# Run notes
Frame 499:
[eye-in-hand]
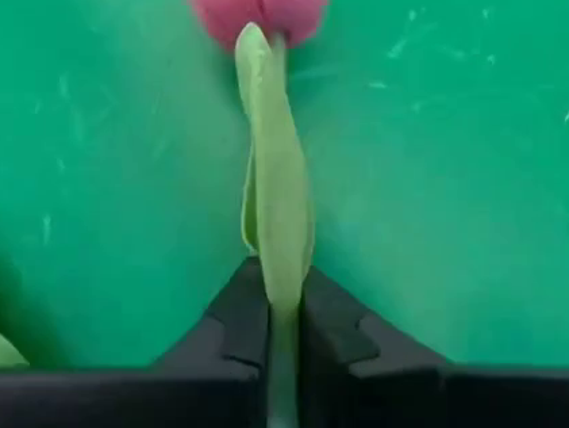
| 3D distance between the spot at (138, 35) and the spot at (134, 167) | 3.8 centimetres |
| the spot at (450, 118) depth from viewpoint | 11.3 centimetres |
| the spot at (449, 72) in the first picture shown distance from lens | 11.5 centimetres |
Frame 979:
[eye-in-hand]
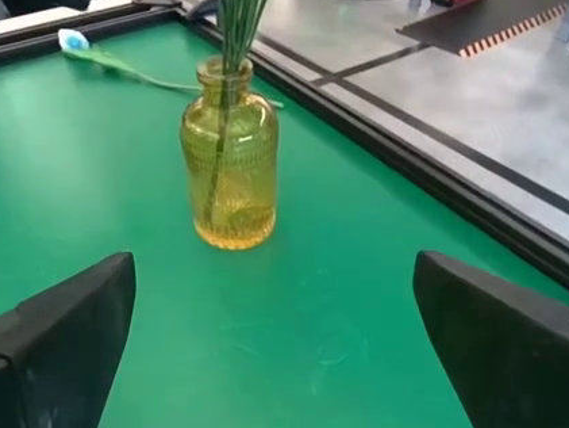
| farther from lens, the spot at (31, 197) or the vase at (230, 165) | the spot at (31, 197) |
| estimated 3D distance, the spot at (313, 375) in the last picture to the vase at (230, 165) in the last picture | 13.1 centimetres |
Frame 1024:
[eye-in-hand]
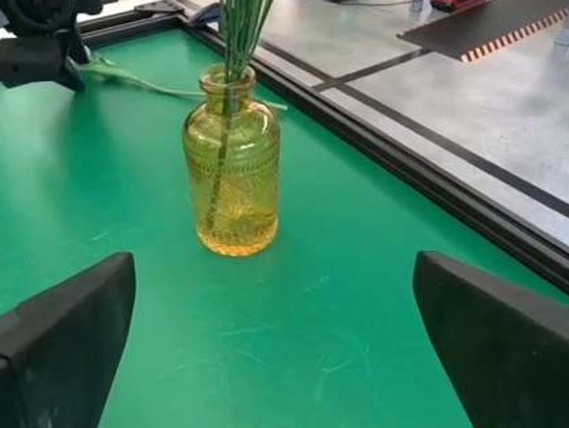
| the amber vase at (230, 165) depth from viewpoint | 26.0 centimetres |
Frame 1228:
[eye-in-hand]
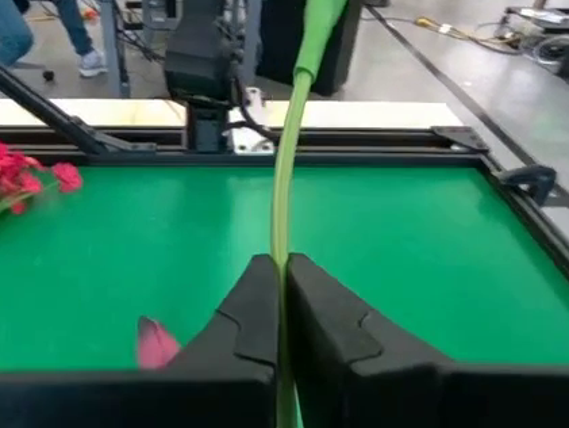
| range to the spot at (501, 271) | 49.1 centimetres |
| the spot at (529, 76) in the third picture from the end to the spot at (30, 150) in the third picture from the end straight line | 229.5 centimetres |
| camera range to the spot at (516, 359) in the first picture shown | 10.5 centimetres |
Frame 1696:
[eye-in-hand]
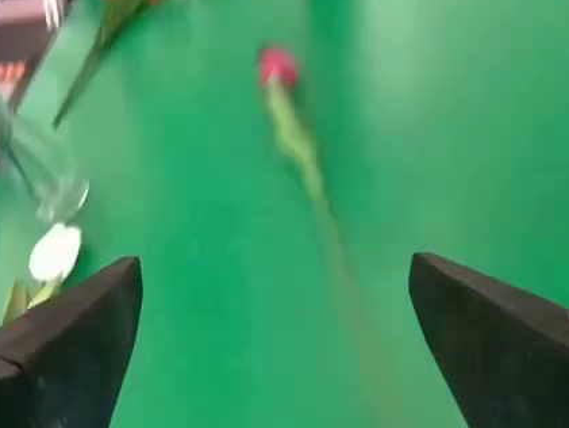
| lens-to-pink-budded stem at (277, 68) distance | 39.4 centimetres |
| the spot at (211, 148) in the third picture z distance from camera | 25.8 centimetres |
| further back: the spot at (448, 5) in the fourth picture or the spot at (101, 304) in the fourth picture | the spot at (448, 5) in the fourth picture |
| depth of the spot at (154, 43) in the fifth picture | 51.0 centimetres |
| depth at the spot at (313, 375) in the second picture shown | 25.9 centimetres |
